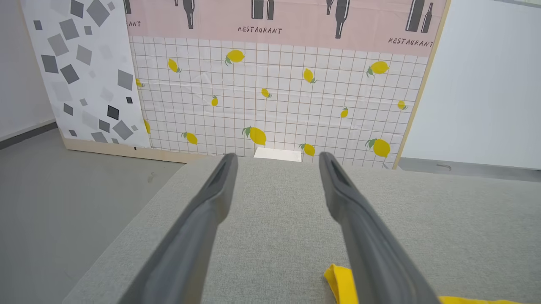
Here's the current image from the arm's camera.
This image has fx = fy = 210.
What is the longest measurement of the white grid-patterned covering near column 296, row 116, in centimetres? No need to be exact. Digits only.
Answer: 121
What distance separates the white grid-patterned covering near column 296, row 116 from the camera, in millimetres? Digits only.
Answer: 930
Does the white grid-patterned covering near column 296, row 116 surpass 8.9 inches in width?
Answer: Yes.
